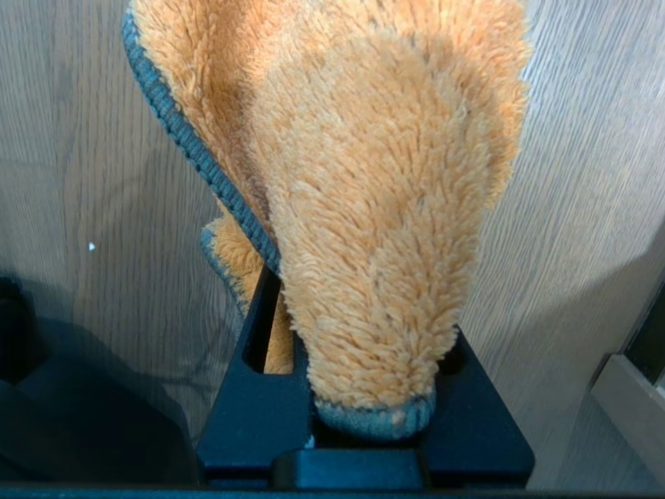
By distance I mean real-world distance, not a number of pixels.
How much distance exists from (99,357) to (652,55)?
2.087 ft

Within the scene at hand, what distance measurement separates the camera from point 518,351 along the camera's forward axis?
1.703 ft

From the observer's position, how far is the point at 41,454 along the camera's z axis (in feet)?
0.992

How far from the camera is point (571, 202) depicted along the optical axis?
1.473 ft

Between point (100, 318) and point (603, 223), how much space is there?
54.5cm

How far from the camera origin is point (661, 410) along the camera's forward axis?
437 millimetres

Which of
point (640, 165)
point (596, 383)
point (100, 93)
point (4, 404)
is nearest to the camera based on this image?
point (4, 404)

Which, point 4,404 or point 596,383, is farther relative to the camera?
point 596,383

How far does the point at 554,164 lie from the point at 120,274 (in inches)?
17.87

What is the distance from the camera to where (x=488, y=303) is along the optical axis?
49.2cm

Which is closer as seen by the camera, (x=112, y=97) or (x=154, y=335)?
(x=112, y=97)

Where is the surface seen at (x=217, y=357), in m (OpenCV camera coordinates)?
(-0.135, 0.125, 0.509)

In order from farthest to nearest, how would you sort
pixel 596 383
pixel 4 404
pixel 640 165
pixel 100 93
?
pixel 596 383 → pixel 640 165 → pixel 100 93 → pixel 4 404

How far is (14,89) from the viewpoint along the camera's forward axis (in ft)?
1.273

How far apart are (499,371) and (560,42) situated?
348 mm

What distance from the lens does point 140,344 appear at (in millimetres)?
500

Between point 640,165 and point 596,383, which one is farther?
point 596,383

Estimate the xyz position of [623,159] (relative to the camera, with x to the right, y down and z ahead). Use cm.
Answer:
(27.3, -8.5, 43.3)

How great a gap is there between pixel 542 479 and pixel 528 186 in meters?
0.414

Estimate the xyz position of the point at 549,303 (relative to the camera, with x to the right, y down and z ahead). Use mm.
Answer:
(233, 58, 495)

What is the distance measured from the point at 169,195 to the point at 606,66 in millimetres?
417

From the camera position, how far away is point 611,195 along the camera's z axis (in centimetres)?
44.8

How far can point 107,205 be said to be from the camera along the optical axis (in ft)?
1.424
